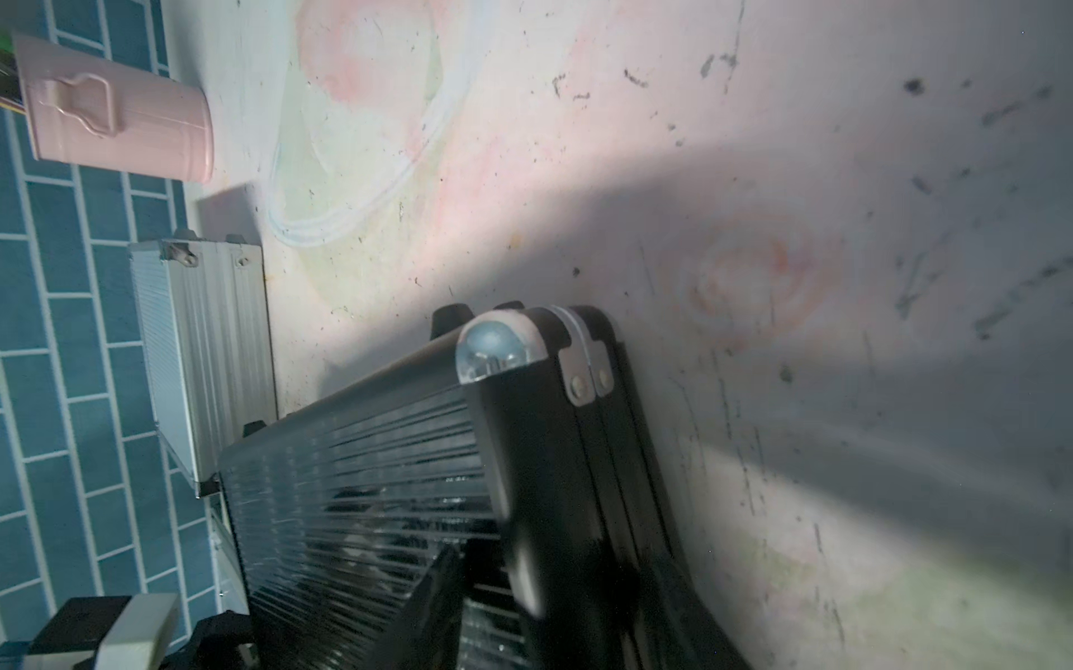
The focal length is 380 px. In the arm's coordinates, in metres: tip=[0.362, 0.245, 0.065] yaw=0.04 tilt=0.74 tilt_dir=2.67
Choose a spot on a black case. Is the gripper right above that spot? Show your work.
Black case: at (489, 443)
Where the gripper would land: (539, 555)
Offset right in the image ~ -0.001 m
Offset up in the image ~ 0.033 m
Image right, in the arm's axes = (cos(yaw), sin(yaw)) = (cos(0.04), sin(0.04)) = (0.999, 0.040)
Image up, in the arm's axes = (-sin(yaw), cos(yaw)) = (-0.040, 0.999)
Move = offset right * image right + offset up * image up = -0.001 * (0.999, 0.040) + 0.033 * (-0.040, 0.999) = (-0.002, 0.033) m
Goal = tip + move = (0.362, 0.245) + (-0.002, 0.033) = (0.360, 0.278) m
Length of the move = sqrt((-0.002)**2 + 0.033**2) = 0.033 m
Lined up (within 0.02 m)? 0.033 >= 0.02, so no
